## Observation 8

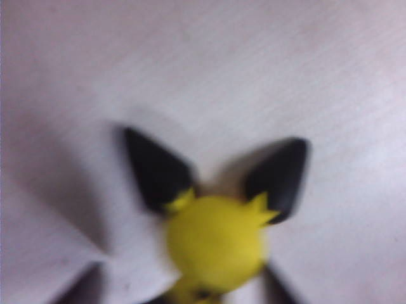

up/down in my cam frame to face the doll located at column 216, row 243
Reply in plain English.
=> Move up in the image.
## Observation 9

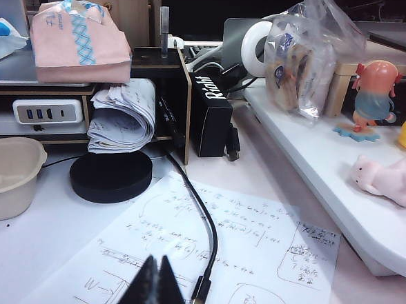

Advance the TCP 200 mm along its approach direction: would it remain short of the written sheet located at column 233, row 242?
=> no
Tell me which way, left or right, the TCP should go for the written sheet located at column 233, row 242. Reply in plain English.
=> Right, as far as I can tell.
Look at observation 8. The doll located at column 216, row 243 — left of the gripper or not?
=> no
